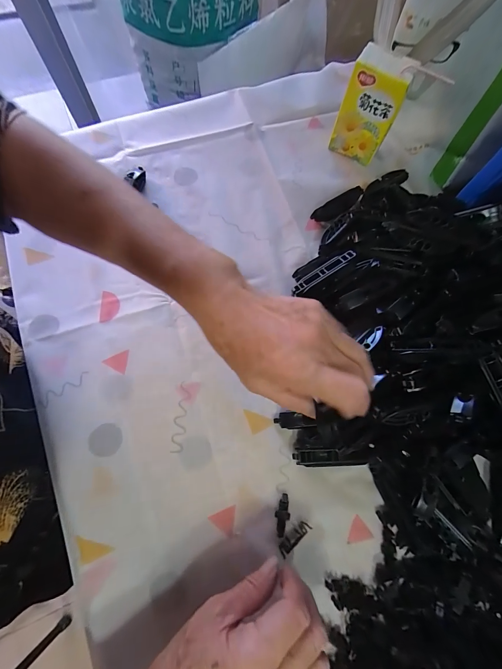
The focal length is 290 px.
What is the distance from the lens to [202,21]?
2.149 ft

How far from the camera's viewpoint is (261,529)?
276 mm

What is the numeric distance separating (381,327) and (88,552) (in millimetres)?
348

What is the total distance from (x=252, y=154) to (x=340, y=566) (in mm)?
494

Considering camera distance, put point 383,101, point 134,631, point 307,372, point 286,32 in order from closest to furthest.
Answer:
point 307,372
point 134,631
point 383,101
point 286,32

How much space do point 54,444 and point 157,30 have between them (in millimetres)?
916

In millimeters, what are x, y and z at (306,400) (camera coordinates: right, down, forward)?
(42, 50, 221)

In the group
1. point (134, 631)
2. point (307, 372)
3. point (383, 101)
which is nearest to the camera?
point (307, 372)

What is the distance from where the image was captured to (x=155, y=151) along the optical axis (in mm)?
403

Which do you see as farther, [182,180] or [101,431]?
[182,180]

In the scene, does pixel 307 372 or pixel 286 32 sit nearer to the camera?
pixel 307 372

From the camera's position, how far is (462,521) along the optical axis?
274mm

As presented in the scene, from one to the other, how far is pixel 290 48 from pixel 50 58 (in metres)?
0.707

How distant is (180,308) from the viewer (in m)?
0.336

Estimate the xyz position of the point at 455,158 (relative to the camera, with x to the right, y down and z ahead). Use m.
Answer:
(0.264, -0.227, 0.379)

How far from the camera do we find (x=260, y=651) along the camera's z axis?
0.185 m

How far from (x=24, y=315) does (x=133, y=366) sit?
13.8 centimetres

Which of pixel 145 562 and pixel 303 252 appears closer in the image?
pixel 145 562

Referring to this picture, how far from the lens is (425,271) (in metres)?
0.314

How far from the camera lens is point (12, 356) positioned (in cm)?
29.8

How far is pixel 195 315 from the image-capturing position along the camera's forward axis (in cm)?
22.1

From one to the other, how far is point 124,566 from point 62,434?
0.134 metres

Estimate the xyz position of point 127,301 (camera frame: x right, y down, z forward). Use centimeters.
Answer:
(-14.3, -3.8, 34.0)
